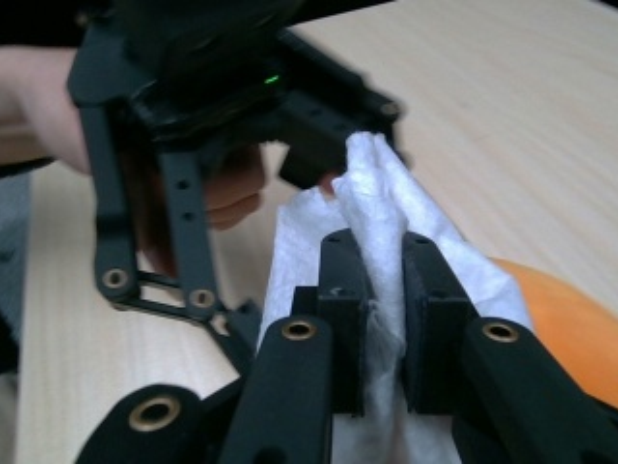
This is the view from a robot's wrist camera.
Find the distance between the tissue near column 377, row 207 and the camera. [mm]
The tissue near column 377, row 207 is at a depth of 99 millimetres.
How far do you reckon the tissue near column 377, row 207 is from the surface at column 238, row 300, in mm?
Straight-line distance, the tissue near column 377, row 207 to the surface at column 238, row 300: 161 millimetres.
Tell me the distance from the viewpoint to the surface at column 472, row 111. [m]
The z-distance from the camera to the surface at column 472, row 111 is 0.341 metres.
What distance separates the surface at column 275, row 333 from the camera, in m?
From where the picture was taken, the surface at column 275, row 333 is about 0.070 metres away.
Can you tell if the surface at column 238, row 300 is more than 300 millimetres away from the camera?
no
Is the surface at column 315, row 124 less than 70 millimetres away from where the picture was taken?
no
